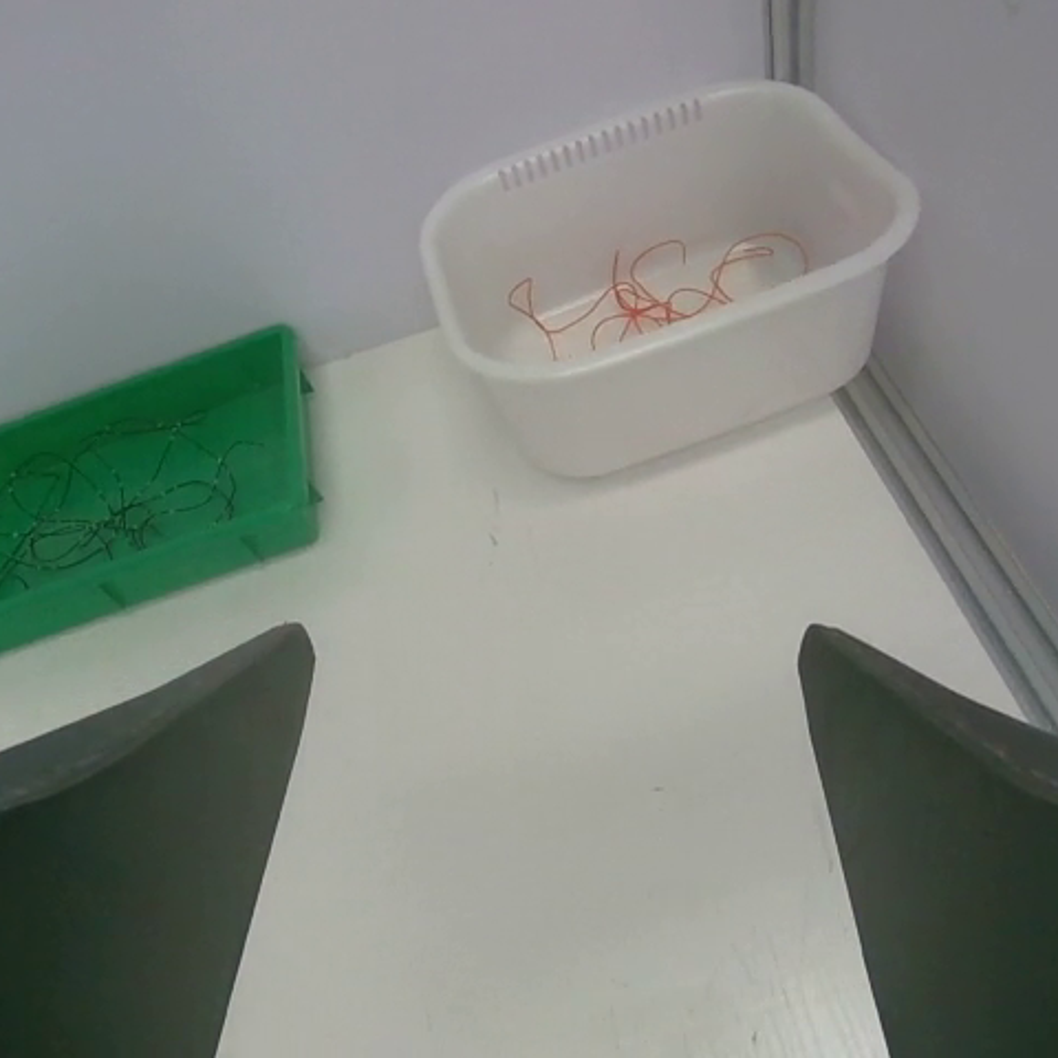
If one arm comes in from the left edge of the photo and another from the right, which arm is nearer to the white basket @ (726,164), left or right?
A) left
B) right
B
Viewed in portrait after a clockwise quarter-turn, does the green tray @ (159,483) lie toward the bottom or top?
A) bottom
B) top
B
